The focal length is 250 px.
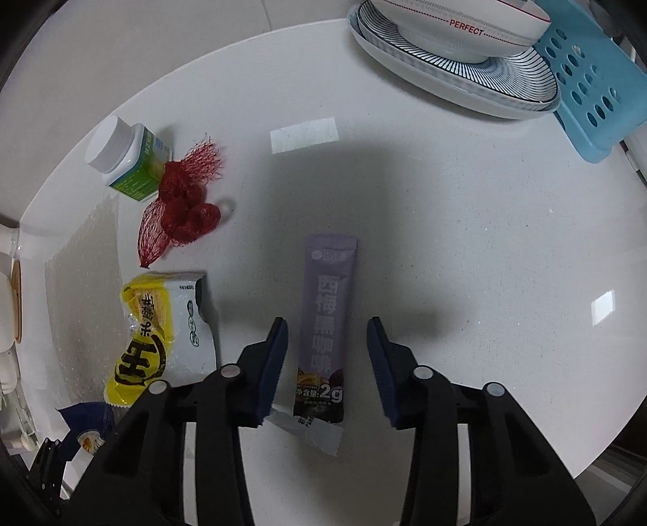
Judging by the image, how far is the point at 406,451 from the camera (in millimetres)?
112

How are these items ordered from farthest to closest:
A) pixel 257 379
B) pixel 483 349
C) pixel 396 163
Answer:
pixel 396 163 > pixel 483 349 > pixel 257 379

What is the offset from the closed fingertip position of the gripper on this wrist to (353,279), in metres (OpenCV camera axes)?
(0.012, -0.028, 0.000)

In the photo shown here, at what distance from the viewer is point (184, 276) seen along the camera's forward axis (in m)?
0.133

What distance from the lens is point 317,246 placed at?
0.133 m

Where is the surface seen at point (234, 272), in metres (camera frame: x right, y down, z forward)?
(-0.054, 0.005, 0.136)

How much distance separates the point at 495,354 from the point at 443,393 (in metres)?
0.083

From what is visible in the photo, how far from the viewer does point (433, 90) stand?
4.85 inches

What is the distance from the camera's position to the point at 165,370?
0.118 meters

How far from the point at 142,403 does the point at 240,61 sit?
26.3cm

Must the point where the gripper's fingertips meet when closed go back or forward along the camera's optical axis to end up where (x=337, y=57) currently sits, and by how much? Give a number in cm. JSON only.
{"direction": "forward", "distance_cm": 2.7}

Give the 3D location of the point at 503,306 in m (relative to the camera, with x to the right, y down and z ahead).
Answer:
(0.102, 0.025, 0.119)

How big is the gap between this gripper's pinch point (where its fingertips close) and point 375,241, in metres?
0.054

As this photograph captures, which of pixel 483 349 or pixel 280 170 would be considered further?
pixel 280 170

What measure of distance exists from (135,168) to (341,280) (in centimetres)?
14.8

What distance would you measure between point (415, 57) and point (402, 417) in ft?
0.581

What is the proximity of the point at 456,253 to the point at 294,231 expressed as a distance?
3.61 inches

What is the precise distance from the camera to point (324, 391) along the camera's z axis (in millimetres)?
115

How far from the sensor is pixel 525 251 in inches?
4.79

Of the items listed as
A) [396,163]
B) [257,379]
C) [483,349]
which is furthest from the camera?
[396,163]

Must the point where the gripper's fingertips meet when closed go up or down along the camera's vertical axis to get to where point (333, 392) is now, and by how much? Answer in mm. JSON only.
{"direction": "down", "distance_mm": 29}

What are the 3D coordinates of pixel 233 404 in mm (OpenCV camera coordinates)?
(-30, 44, 64)

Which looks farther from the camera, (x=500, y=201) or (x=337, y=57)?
(x=337, y=57)

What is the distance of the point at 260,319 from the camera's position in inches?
5.15

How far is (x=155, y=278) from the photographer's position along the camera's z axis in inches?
5.09

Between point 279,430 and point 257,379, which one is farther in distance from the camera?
point 279,430
